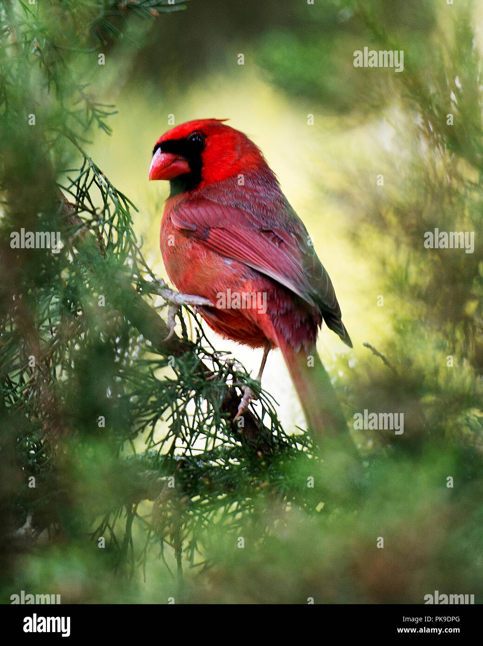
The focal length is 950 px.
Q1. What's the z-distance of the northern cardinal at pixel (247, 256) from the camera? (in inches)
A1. 19.8 inches.

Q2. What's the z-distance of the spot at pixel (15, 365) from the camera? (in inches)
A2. 14.1 inches.

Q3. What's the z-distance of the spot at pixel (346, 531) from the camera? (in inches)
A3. 10.7 inches.

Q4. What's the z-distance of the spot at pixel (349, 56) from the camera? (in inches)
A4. 14.1 inches.

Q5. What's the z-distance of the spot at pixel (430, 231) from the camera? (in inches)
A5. 13.5 inches.

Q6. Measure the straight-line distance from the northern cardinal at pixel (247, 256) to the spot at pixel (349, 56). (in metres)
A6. 0.163 metres.

